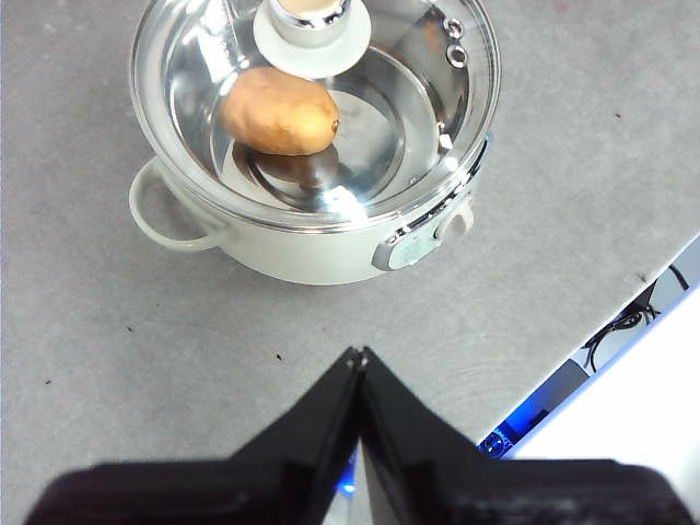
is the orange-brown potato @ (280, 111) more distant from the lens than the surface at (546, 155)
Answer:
No
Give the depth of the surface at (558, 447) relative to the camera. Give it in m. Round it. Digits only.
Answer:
0.42
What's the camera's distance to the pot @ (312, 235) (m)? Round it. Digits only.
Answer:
0.31
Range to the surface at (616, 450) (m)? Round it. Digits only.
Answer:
0.42
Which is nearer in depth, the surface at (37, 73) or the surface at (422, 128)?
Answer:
surface at (422, 128)
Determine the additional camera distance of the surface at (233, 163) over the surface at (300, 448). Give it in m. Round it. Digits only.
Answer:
0.30
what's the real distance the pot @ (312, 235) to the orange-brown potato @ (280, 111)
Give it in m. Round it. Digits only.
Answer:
0.09
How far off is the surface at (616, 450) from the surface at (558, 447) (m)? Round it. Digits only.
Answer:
0.05
